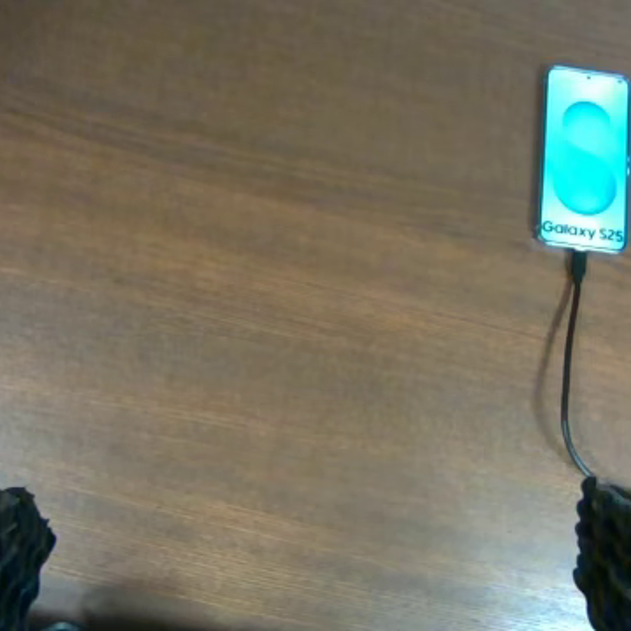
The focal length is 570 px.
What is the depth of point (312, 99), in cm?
43.3
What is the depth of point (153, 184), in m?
0.41
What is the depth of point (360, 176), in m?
0.43
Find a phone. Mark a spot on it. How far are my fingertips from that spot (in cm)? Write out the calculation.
Where the fingertips would meet: at (311, 517), depth ≈ 9.5 cm
Phone: at (586, 163), depth ≈ 44.1 cm
Forward = object depth - fingertip depth = 44.1 - 9.5 = 34.6 cm
Right of the fingertips ≈ 21.1 cm
Down from the fingertips ≈ -15.2 cm
Total distance = √(forward² + right² + down²) = √(34.6² + 21.1² + (-15.2)²) = 43.3 cm
